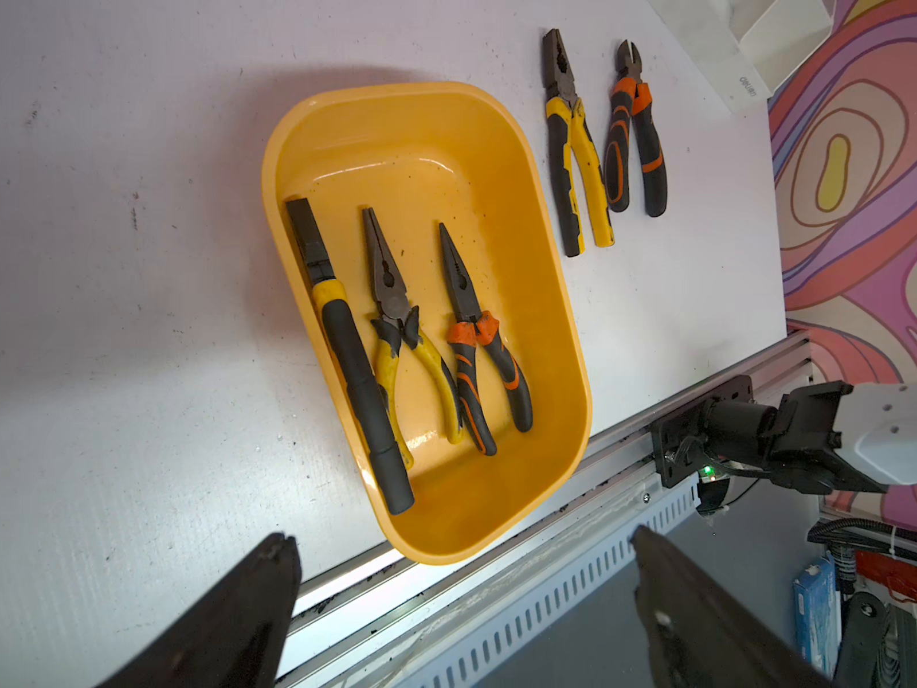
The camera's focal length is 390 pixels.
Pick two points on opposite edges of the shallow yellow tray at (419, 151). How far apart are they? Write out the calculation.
Physical size ≈ 24.3 cm
Edges: (365, 87), (516, 522)
Size in the image = √((516 − 365)² + (522 − 87)²) = 460 px
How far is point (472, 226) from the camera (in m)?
0.296
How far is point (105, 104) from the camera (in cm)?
19.3
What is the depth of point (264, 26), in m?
0.227
